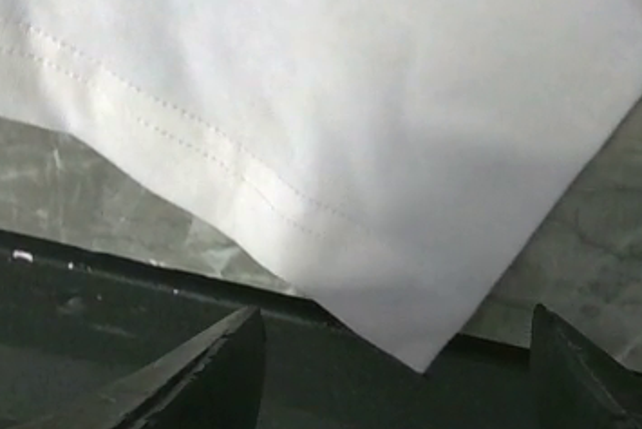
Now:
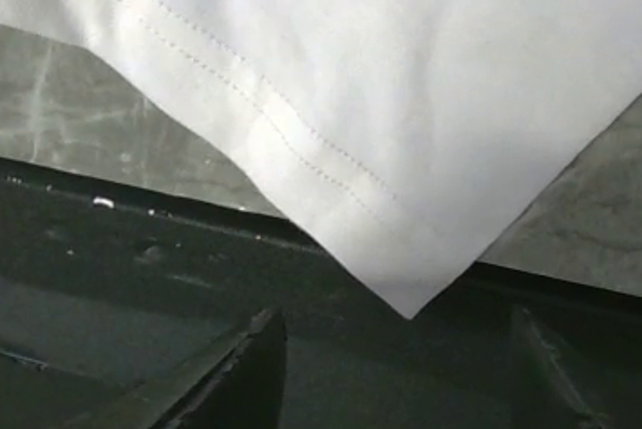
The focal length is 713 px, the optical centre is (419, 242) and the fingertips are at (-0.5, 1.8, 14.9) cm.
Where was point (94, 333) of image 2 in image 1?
[22, 380]
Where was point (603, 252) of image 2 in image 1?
[507, 311]
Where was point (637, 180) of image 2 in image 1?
[535, 244]
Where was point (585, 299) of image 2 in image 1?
[491, 357]
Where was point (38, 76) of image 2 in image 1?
out of view
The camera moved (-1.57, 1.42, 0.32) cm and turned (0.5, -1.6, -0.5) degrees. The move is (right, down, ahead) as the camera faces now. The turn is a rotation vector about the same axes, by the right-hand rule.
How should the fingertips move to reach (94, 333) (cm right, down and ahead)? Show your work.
In image 1: (22, 380)
Lens distortion: small
With the camera's turn undone = (22, 380) rotated by (-0.5, 1.6, 0.5) degrees = (46, 381)
Shift in x = 46 - 94 = -48 px
Pixels from centre = 46 - 419 = -373 px
Depth = (focal length × move right - pixels from centre × move ahead) / shift = (713 × (-1.57) - (-373) × 0.32) / (-48) = (-1119.41 - (-119.36)) / (-48) = -1000.05 / (-48) = 20.8 cm
Right of the camera = (x - centre x) × depth / focal length = (94 - 419) × 20.8 / 713 = -9.5 cm
Down from the camera = (y - centre y) × depth / focal length = (333 - 242) × 20.8 / 713 = 2.7 cm
Offset = (right, down, depth) - fingertips = (-9.5, 2.7, 20.8) - (-0.5, 1.8, 14.9) = (-9.0, 0.9, 5.9) cm
Would closing now pinch that exact spot? no
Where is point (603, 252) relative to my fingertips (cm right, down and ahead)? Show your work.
In image 1: (507, 311)
Lens distortion: small
With the camera's turn undone = (507, 311) rotated by (-0.5, 1.6, 0.5) degrees = (527, 318)
Shift in x = 527 - 603 = -76 px
Pixels from centre = 527 - 419 = 108 px
Depth = (focal length × move right - pixels from centre × move ahead) / shift = (713 × (-1.57) - 108 × 0.32) / (-76) = (-1119.41 - 34.56) / (-76) = -1153.97 / (-76) = 15.2 cm
Right of the camera = (x - centre x) × depth / focal length = (603 - 419) × 15.2 / 713 = 3.9 cm
Down from the camera = (y - centre y) × depth / focal length = (252 - 242) × 15.2 / 713 = 0.2 cm
Offset = (right, down, depth) - fingertips = (3.9, 0.2, 15.2) - (-0.5, 1.8, 14.9) = (4.4, -1.6, 0.3) cm
Would closing now pinch that exact spot? maybe
